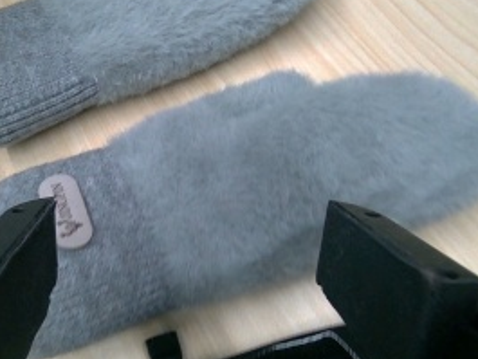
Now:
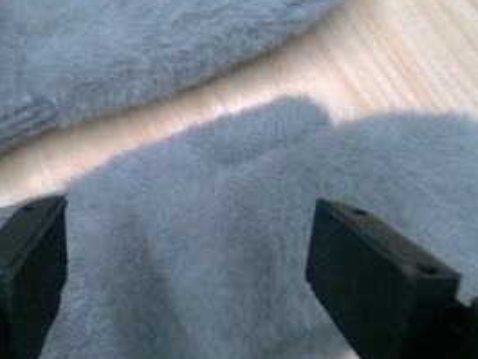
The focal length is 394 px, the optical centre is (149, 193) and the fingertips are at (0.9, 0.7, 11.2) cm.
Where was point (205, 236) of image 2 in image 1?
[226, 160]
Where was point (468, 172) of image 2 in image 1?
[422, 107]
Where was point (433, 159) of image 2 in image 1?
[395, 100]
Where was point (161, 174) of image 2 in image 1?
[187, 122]
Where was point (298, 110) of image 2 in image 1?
[288, 79]
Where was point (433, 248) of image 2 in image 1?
[403, 161]
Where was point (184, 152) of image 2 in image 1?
[203, 109]
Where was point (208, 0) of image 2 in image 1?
[211, 1]
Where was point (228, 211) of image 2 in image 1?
[242, 142]
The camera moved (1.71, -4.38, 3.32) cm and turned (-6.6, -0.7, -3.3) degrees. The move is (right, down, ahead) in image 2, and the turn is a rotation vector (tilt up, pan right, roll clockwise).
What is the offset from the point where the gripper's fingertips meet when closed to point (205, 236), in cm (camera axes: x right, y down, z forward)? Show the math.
In image 1: (226, 160)
Lens distortion: small
Without the rotation = (226, 160) rotated by (6.6, 0.7, 3.3) degrees = (235, 118)
Parallax in y = 118 − 236 = -118 px
Pixels from centre = 118 − 193 = -75 px
Depth = (focal length × move down − pixels from centre × move ahead) / parallax = (394 × (-4.38) − (-75) × 3.32) / (-118) = (-1725.72 − (-249)) / (-118) = -1476.72 / (-118) = 12.5 cm
Right of the camera = (x − centre x) × depth / focal length = (205 − 149) × 12.5 / 394 = 1.8 cm
Down from the camera = (y − centre y) × depth / focal length = (236 − 193) × 12.5 / 394 = 1.4 cm
Offset = (right, down, depth) − fingertips = (1.8, 1.4, 12.5) − (0.9, 0.7, 11.2) = (0.9, 0.7, 1.3) cm
Between the fingers? maybe
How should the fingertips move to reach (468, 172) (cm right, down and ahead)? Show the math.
In image 1: (422, 107)
Lens distortion: small
Without the rotation = (422, 107) rotated by (6.6, 0.7, 3.3) degrees = (444, 74)
Parallax in y = 74 − 172 = -98 px
Pixels from centre = 74 − 193 = -119 px
Depth = (focal length × move down − pixels from centre × move ahead) / parallax = (394 × (-4.38) − (-119) × 3.32) / (-98) = (-1725.72 − (-395.08)) / (-98) = -1330.64 / (-98) = 13.6 cm
Right of the camera = (x − centre x) × depth / focal length = (468 − 149) × 13.6 / 394 = 11.0 cm
Down from the camera = (y − centre y) × depth / focal length = (172 − 193) × 13.6 / 394 = -0.7 cm
Offset = (right, down, depth) − fingertips = (11.0, -0.7, 13.6) − (0.9, 0.7, 11.2) = (10.1, -1.4, 2.4) cm
Between the fingers? no
